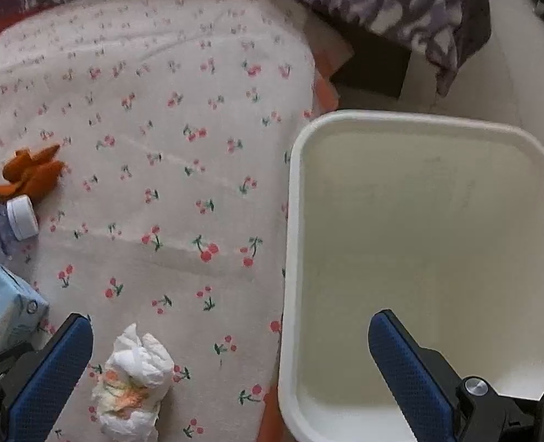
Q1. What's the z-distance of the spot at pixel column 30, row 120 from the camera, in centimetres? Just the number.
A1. 26.8

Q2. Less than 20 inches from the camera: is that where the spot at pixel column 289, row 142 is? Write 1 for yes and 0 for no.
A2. 1

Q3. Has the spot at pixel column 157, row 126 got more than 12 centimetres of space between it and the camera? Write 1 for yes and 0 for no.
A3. 1

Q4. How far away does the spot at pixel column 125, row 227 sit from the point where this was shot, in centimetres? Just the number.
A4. 21.1

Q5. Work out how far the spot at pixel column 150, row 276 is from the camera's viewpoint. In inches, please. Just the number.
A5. 7.8

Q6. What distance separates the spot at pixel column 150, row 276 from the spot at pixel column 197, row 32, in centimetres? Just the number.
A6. 22.8

